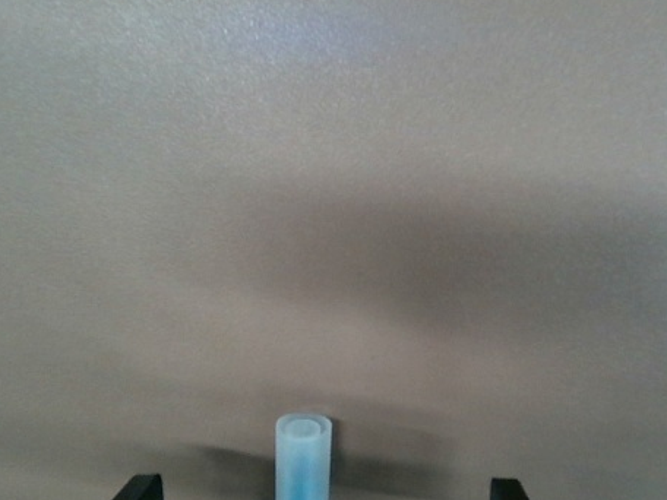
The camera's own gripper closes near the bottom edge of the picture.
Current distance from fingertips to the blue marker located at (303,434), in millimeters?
21 mm
